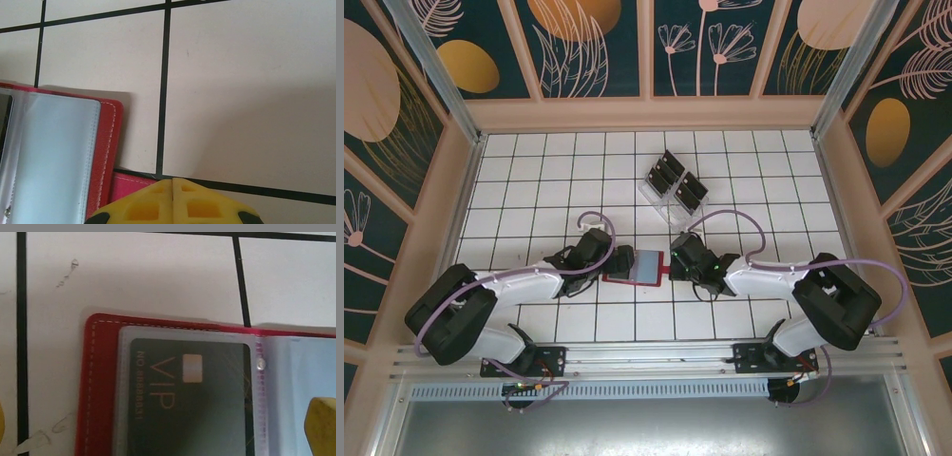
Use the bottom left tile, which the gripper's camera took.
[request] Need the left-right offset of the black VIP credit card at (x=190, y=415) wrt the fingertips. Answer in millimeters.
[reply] right: 14 mm
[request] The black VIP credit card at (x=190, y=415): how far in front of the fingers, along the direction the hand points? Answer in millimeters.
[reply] 18 mm
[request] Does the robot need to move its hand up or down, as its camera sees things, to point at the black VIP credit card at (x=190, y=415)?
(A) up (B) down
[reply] B
